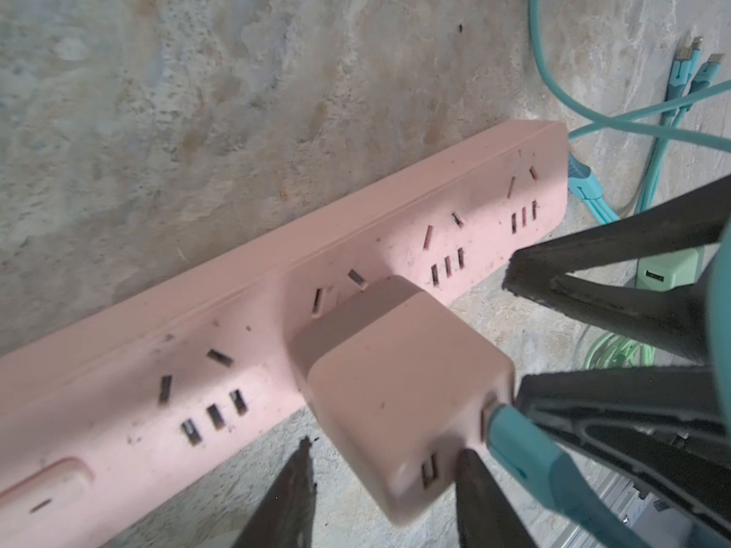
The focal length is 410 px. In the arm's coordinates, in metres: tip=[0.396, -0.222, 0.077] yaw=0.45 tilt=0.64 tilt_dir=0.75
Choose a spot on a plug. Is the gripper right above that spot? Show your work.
Plug: at (399, 375)
Where the gripper would land: (384, 462)
Offset right in the image ≈ 0.006 m
Offset up in the image ≈ 0.018 m
Image right, in the arm's axes = (cos(yaw), sin(yaw)) = (cos(0.45), sin(0.45)) = (0.900, 0.435)
Image up, in the arm's axes = (-sin(yaw), cos(yaw)) = (-0.435, 0.900)
Move = offset right · image right + offset up · image up = 0.006 · (0.900, 0.435) + 0.018 · (-0.435, 0.900) = (-0.002, 0.019) m
New position = tip + move = (0.396, -0.222) + (-0.002, 0.019) = (0.394, -0.203) m
Distance to move = √((-0.002)² + 0.019²) = 0.019 m
Lined up (within 0.02 m)? 0.019 < 0.02, so yes
